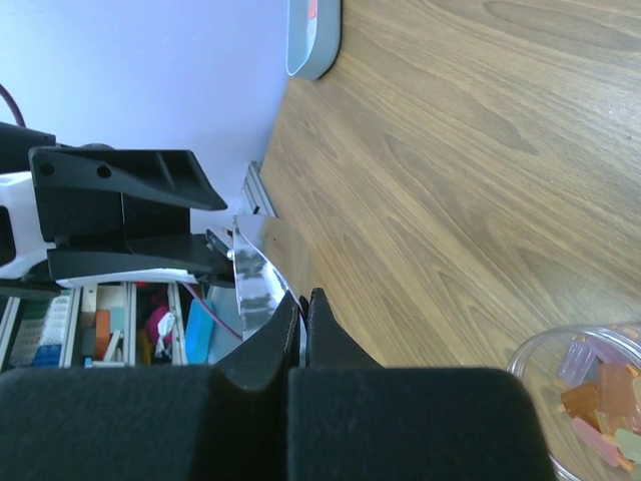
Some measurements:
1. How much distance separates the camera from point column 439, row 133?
0.38 m
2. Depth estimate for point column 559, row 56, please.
0.28 m
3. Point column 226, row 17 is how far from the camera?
0.68 m
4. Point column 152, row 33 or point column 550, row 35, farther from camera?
point column 152, row 33
